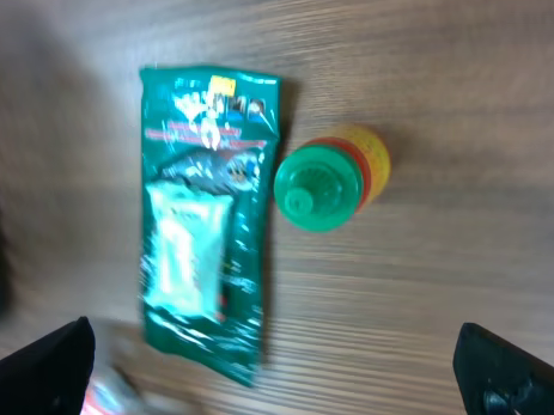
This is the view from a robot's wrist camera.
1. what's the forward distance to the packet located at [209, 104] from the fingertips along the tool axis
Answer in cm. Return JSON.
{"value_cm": 26.0}
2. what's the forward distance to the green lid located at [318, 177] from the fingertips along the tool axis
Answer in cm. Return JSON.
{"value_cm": 8.9}
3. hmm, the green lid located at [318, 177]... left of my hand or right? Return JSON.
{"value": "right"}
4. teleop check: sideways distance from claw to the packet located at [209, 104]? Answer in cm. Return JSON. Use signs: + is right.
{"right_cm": -5.6}
